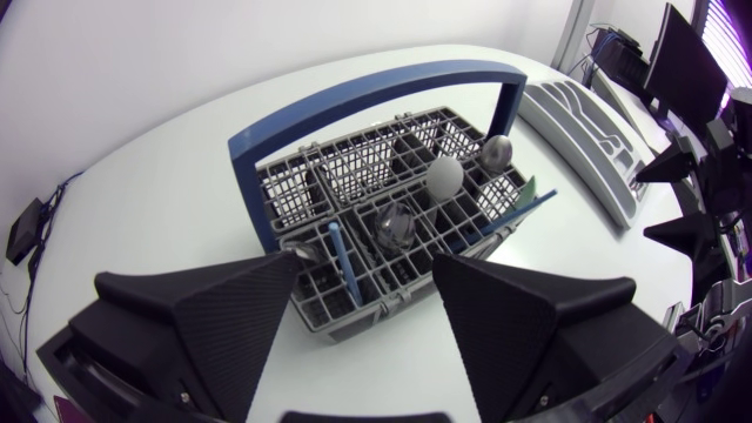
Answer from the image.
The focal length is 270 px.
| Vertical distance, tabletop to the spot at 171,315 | 23.6 cm. |
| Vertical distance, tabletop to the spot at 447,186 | 13.3 cm. |
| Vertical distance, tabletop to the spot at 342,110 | 21.2 cm. |
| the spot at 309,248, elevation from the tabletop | 12.3 cm. |
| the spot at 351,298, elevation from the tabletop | 11.6 cm. |
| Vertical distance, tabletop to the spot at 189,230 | 0.0 cm. |
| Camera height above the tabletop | 28.2 cm. |
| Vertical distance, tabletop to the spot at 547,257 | 0.0 cm. |
